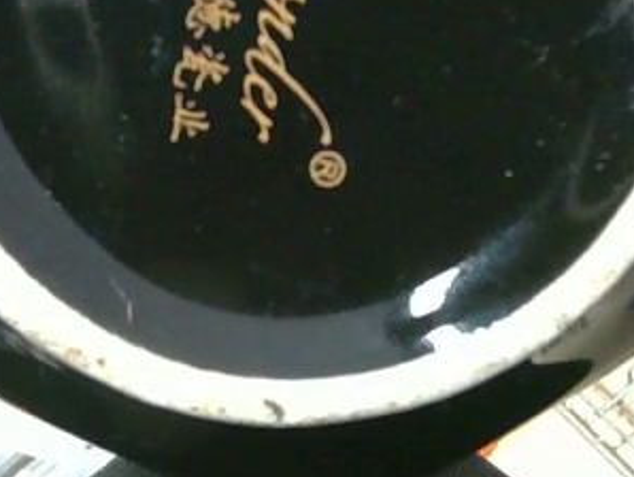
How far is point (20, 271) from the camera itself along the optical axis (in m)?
0.068

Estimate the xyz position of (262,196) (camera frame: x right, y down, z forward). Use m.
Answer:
(-0.005, -0.004, 0.073)

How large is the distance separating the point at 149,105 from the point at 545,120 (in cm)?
3.4

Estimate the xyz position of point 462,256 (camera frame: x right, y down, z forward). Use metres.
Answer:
(0.013, 0.002, 0.074)

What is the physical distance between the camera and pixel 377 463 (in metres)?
0.073

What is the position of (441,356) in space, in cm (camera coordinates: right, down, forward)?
(1.0, 1.0, 7.1)

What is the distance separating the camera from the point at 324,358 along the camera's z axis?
0.071 metres

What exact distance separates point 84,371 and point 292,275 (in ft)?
0.063

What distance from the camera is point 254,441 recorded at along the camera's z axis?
7.0cm

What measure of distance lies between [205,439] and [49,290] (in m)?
0.018

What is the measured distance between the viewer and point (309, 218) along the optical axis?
0.073m

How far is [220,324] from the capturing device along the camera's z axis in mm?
72

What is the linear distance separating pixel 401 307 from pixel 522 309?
0.010 m

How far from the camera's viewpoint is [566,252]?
0.233 ft

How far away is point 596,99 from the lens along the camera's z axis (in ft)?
0.236

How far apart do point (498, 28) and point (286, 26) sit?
0.060 ft

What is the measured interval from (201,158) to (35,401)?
0.025 metres

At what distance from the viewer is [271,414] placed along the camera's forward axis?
0.069 m
